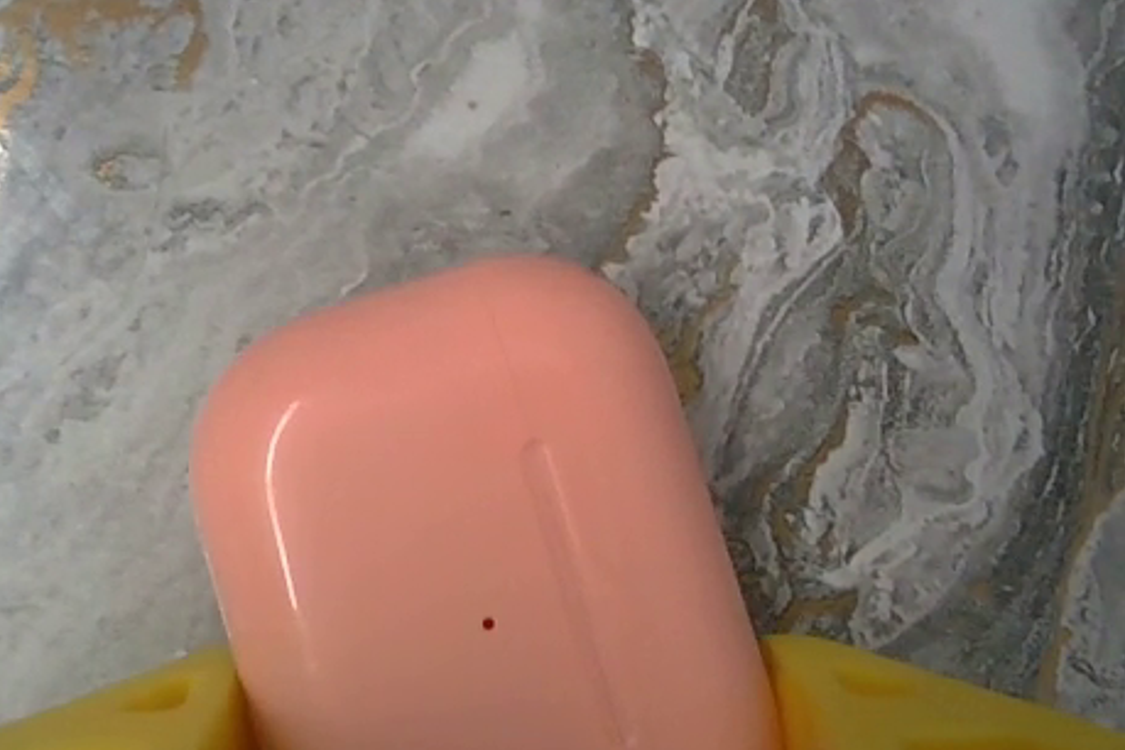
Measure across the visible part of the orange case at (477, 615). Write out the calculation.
Real size ≈ 4.2 cm
Opposite edges: (248, 685), (722, 542)
Apparent size = √((722 - 248)² + (685 - 542)²) = 495 px
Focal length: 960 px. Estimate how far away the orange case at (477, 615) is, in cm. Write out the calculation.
Depth = focal length · real size / apparent size = 960 · 4.2 / 495 = 8.1 cm
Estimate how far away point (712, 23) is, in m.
0.107
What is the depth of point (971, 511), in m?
0.102
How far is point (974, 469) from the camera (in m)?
0.102
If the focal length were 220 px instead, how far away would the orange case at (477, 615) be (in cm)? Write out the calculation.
Depth = focal length · real size / apparent size = 220 · 4.2 / 495 = 1.9 cm
